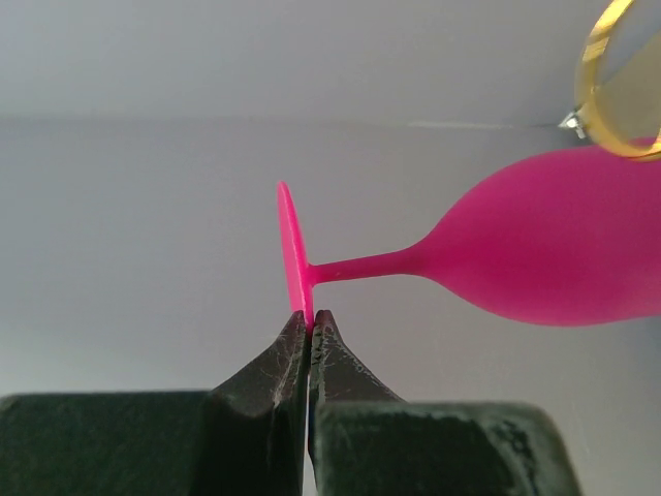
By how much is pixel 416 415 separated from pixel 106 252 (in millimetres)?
381

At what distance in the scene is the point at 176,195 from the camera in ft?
1.259

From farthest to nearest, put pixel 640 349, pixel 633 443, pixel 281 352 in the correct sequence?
pixel 640 349 > pixel 633 443 > pixel 281 352

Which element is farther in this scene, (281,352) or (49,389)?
(49,389)

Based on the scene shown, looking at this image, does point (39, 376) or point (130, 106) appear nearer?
point (39, 376)

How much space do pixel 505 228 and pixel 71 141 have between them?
41.2cm

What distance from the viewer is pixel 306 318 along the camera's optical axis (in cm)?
13.1

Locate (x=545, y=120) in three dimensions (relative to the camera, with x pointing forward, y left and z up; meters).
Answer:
(0.509, -0.269, 0.168)

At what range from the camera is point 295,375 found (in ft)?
0.281

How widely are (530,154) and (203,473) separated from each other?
21.46 inches

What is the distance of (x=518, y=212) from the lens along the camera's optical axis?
0.489 feet

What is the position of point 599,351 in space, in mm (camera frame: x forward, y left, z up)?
(395, -262, -100)

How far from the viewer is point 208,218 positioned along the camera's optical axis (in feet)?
1.248

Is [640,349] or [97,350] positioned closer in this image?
[97,350]

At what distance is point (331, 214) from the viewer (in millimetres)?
407

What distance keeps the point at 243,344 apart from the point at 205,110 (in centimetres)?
24.4

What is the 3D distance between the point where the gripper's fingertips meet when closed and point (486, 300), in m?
0.069

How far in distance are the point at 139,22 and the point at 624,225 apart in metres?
0.365

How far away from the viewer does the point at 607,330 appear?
1.326 ft

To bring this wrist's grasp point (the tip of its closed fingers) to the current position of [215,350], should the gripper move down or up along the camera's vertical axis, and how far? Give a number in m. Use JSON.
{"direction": "down", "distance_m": 0.058}

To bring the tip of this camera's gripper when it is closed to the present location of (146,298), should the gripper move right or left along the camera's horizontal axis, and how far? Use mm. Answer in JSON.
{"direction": "left", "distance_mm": 153}

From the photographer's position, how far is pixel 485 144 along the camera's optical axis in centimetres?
48.9

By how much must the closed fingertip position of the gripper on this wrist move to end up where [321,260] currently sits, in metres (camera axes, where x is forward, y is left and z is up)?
(0.236, 0.005, 0.016)

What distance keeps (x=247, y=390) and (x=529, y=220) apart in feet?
0.390

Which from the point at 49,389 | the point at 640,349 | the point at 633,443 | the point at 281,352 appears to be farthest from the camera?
the point at 640,349

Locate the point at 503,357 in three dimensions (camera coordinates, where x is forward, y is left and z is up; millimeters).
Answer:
(378, -159, -100)

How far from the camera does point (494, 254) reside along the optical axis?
15.0 centimetres
